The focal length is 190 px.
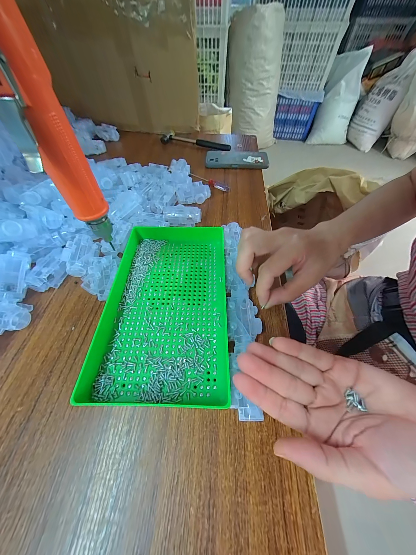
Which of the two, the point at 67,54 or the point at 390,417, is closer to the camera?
the point at 390,417

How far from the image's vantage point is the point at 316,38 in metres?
1.394

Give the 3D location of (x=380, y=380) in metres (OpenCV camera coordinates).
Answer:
(0.140, 0.084, 0.156)

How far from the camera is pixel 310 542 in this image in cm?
15.4

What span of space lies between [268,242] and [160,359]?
17.8 centimetres

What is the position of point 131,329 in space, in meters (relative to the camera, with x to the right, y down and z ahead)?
(-0.097, 0.066, 0.243)

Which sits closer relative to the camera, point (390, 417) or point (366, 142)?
point (390, 417)

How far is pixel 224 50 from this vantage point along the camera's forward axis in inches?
49.42

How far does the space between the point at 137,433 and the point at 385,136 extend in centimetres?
266.2

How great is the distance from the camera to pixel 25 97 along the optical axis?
0.399 ft

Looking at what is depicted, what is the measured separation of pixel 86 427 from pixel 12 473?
6.6cm

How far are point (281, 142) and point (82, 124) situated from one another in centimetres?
203.5

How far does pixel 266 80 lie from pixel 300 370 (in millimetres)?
2123

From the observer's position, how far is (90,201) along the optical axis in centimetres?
18.6

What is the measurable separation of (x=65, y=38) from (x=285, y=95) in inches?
76.12

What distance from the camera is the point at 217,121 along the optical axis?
25.30 inches

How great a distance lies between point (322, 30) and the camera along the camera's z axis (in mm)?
1358

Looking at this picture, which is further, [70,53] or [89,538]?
[70,53]

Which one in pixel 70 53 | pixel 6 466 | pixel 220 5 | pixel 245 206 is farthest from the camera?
pixel 220 5

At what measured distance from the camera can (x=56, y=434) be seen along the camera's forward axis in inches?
7.53

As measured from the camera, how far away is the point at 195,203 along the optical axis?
40.5cm

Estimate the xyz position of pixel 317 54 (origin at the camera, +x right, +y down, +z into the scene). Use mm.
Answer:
(842, -1710, 1471)

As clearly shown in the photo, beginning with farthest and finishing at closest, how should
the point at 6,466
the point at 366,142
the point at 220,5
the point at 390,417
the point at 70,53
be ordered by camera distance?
1. the point at 366,142
2. the point at 220,5
3. the point at 70,53
4. the point at 6,466
5. the point at 390,417
